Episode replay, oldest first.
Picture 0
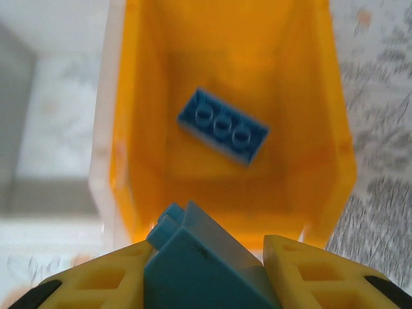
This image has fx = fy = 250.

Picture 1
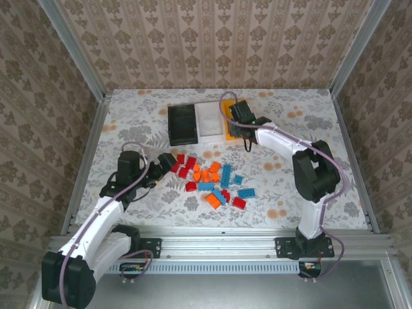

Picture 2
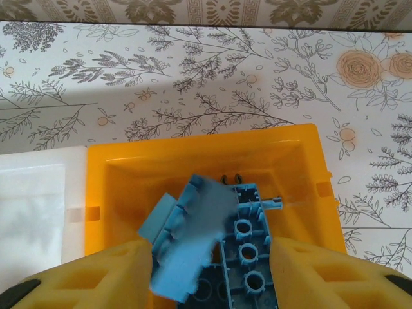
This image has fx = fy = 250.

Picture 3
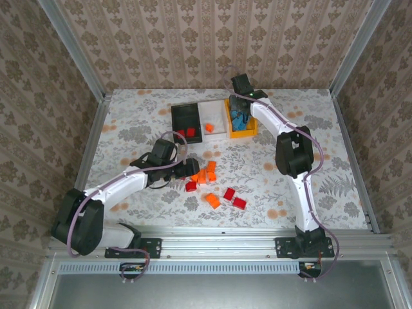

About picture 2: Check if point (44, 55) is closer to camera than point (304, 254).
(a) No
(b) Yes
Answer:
a
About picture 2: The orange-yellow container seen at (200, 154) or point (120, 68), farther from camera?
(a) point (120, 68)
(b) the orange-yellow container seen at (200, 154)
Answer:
a
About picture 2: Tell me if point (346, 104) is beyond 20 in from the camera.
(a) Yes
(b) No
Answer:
b
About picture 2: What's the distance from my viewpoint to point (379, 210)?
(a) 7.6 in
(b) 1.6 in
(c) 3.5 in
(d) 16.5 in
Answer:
a
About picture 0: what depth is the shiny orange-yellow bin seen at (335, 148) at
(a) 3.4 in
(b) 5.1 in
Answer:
b
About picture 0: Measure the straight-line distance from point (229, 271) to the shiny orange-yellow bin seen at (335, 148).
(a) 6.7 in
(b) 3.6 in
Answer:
b
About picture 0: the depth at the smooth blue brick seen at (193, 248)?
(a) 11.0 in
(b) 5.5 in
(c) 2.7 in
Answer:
c
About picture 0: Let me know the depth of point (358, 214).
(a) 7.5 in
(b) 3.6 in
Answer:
a
